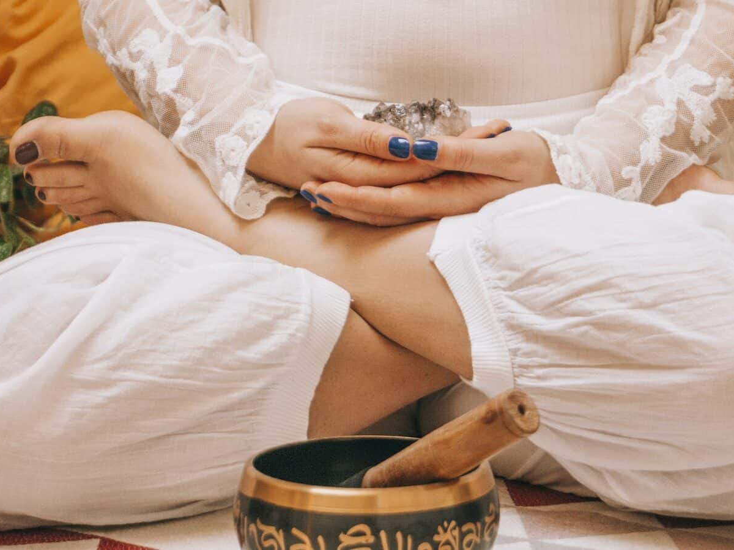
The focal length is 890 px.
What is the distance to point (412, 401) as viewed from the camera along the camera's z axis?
31.2 inches

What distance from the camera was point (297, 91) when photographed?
37.0 inches

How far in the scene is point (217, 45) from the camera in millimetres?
884

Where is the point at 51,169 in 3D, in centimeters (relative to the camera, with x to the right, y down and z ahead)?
(-32, -11, 90)

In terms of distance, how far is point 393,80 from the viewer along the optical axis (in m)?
0.92

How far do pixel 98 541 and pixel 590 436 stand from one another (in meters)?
0.37

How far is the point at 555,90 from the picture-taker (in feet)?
3.11

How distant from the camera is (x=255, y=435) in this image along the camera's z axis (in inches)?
26.8

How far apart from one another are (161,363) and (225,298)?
0.22 ft

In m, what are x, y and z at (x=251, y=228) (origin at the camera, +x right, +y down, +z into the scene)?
(-0.11, -0.04, 0.83)

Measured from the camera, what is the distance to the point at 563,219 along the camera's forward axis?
667 millimetres

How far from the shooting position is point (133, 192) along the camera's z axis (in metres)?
0.87

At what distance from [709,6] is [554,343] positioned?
1.63 ft

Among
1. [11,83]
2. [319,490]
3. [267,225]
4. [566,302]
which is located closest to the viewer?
[319,490]

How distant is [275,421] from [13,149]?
0.40 m

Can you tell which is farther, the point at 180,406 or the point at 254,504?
the point at 180,406

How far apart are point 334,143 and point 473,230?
0.15m

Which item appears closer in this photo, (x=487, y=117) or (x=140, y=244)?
(x=140, y=244)

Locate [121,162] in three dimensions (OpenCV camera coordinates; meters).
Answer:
(-0.24, -0.11, 0.87)

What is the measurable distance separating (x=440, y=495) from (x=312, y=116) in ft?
1.56

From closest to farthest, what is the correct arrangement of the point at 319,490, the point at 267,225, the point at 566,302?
the point at 319,490 < the point at 566,302 < the point at 267,225

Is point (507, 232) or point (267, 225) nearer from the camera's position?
point (507, 232)

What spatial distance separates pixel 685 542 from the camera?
663 millimetres
